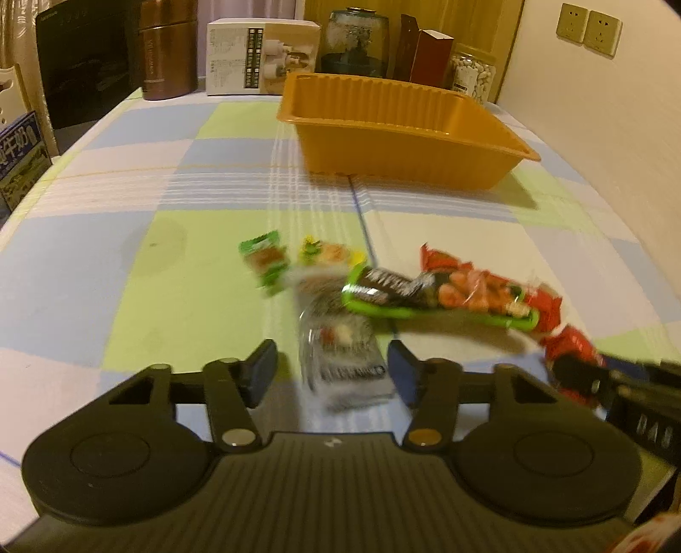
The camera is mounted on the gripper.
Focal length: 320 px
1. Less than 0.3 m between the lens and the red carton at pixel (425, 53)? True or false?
false
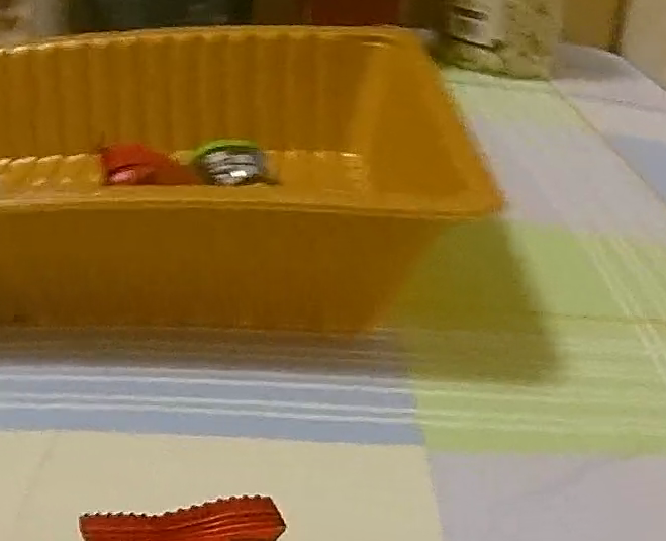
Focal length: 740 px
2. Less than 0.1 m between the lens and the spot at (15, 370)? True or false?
false
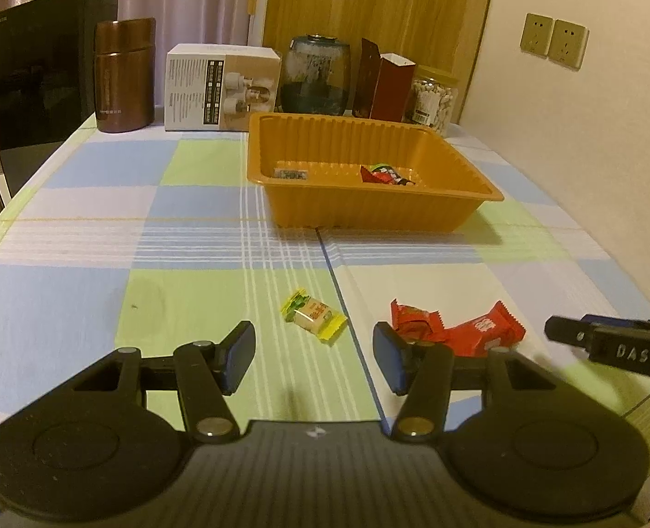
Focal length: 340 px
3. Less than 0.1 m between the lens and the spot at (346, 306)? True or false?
false
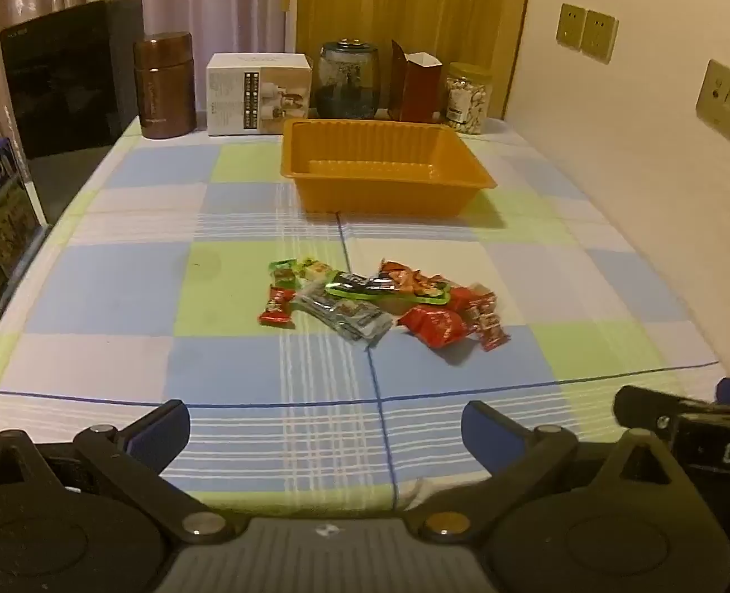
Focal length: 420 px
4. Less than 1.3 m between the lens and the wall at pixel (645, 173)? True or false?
true
